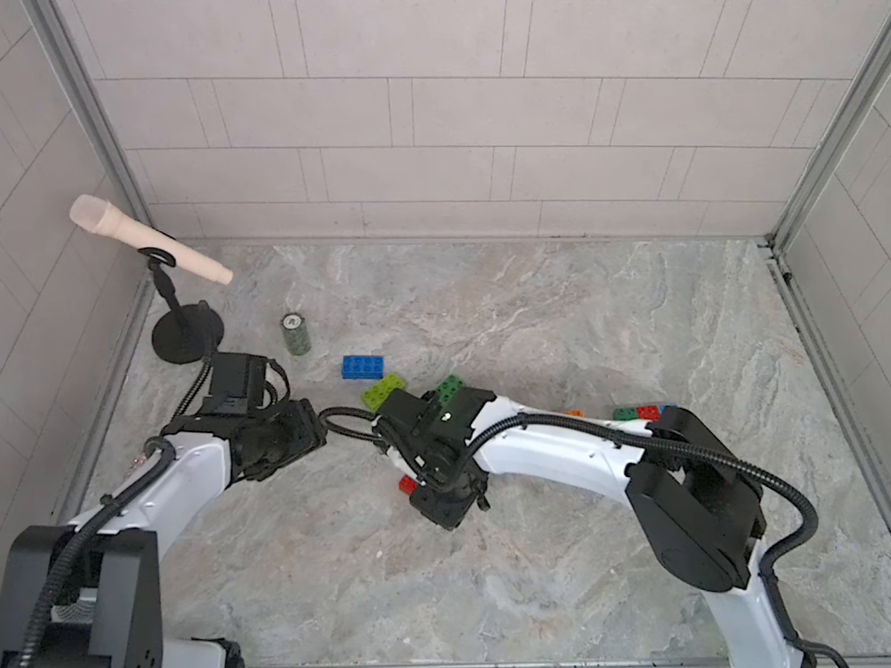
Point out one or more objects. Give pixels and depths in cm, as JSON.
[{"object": "black microphone stand", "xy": [187, 334], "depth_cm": 105.9}, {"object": "beige microphone", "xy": [92, 211], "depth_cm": 84.4}, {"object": "green battery cell", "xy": [294, 326], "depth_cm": 101.2}]
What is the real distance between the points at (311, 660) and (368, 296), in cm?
55.3
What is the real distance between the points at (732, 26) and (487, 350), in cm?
59.5
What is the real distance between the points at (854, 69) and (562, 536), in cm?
80.5
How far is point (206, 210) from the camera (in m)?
1.20
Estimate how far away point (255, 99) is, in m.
1.02
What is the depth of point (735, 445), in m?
0.96
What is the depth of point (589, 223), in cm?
122.5
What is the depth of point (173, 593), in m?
0.82
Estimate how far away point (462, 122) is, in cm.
106.9
